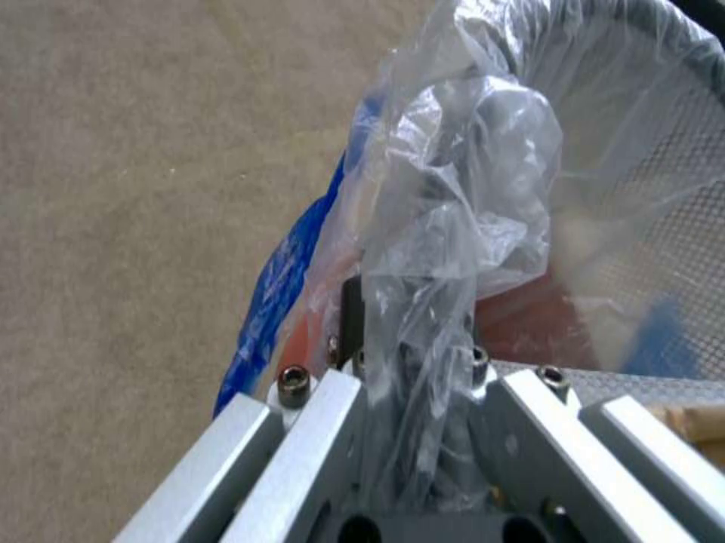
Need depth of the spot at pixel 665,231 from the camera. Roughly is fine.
18 centimeters.
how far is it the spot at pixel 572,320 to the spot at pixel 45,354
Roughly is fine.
45 centimeters.
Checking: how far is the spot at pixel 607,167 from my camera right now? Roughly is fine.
18 centimeters.
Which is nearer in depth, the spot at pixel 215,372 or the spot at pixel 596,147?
The spot at pixel 596,147.
